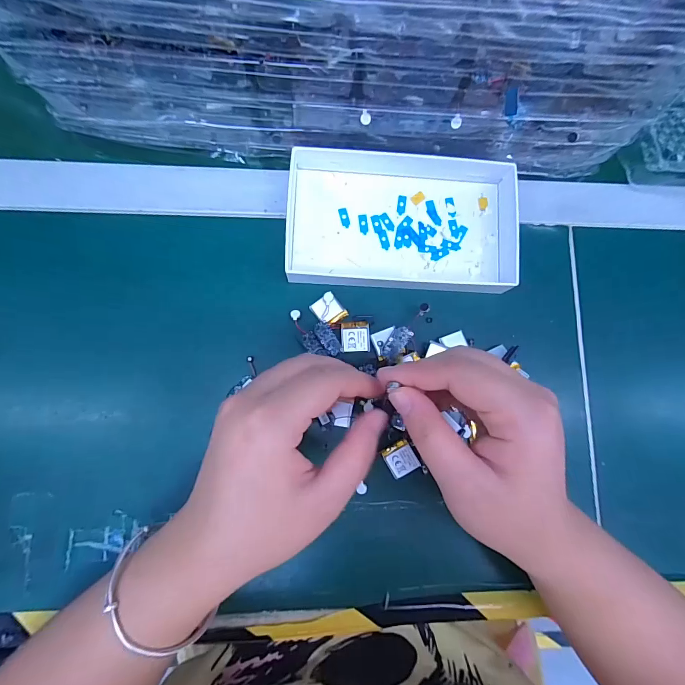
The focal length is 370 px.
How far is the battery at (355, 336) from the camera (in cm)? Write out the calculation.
Endpoints: (355, 321), (355, 352)
True size ≈ 2.4 cm
Size in pixels = 352 - 321 = 31 px
Depth = focal length * true size / size in pixels = 370 * 2.4 / 31 = 28.6 cm
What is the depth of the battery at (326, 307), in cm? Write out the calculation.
Endpoints: (319, 298), (339, 321)
True size ≈ 2.3 cm
Size in pixels = sqrt((339 - 319)^2 + (321 - 298)^2) = 30 px
Depth = focal length * true size / size in pixels = 370 * 2.3 / 30 = 28.4 cm
